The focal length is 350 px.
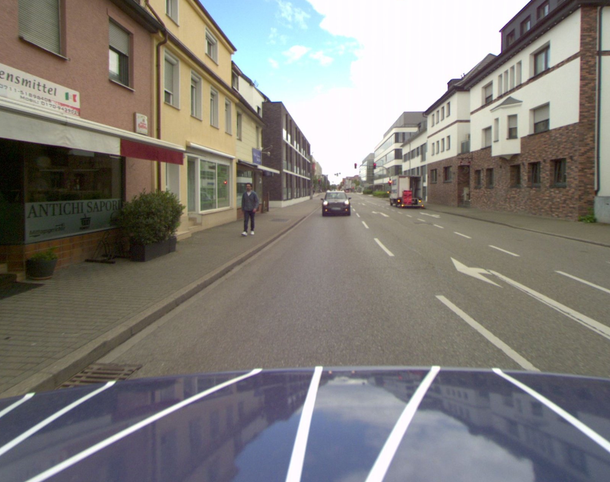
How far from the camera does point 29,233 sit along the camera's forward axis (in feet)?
19.3

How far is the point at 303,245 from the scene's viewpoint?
1089cm

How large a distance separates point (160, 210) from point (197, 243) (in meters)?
3.23

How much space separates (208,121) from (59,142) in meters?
8.58

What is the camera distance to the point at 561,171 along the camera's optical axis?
50.6ft

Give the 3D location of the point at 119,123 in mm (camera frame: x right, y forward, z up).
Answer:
(-4201, 7758, 2691)

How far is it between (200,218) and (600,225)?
14694mm

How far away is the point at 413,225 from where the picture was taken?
1466cm

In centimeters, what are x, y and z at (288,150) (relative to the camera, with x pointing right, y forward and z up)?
(-157, 3354, 908)

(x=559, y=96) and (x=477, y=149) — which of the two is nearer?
(x=559, y=96)

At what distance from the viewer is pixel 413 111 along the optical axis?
75.1 meters

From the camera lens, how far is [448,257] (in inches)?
312

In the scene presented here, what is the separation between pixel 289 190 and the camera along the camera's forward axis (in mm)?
34173

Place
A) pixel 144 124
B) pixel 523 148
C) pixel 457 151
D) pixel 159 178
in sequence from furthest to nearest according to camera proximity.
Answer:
pixel 457 151 > pixel 523 148 > pixel 159 178 > pixel 144 124

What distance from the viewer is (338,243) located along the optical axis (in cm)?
1059

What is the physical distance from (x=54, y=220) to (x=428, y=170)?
118 ft

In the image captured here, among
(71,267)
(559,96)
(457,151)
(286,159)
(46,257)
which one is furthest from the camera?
(286,159)

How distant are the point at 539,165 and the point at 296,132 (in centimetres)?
2833

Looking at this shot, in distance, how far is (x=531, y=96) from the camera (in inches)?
654

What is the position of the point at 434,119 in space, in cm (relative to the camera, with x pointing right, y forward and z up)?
(1363, 3428, 1266)

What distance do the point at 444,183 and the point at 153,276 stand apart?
97.7 ft

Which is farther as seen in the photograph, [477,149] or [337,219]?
[477,149]

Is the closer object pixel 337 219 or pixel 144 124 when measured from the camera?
pixel 144 124
